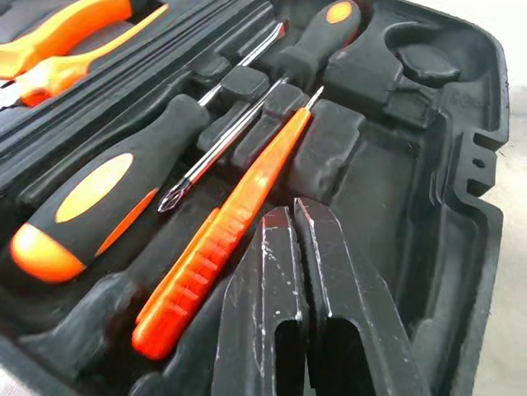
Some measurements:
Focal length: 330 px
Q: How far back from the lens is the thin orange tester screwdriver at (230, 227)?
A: Roughly 10.1 centimeters.
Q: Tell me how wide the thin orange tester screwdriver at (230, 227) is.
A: Roughly 1.2 centimeters.
